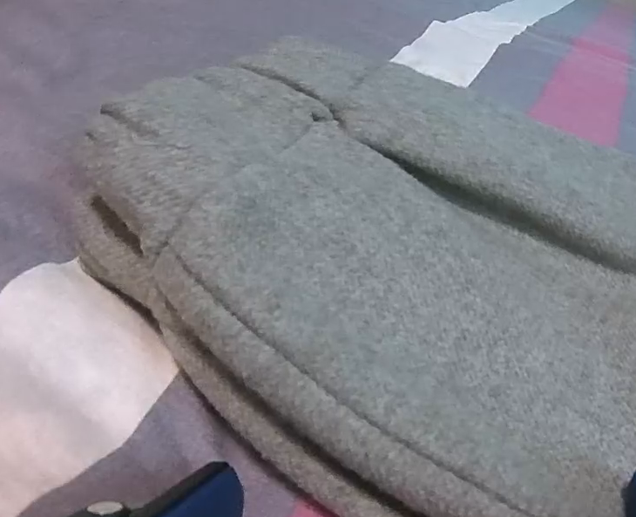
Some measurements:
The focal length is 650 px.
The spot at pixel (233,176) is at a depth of 0.175m.
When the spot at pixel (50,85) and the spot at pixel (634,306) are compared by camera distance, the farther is the spot at pixel (50,85).
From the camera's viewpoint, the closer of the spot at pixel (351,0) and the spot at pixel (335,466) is the spot at pixel (335,466).
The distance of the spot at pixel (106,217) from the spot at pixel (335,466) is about 0.103m.
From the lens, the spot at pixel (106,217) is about 0.187m away.
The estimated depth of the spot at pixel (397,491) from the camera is 0.124m.
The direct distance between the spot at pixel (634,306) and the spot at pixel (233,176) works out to 0.123m.
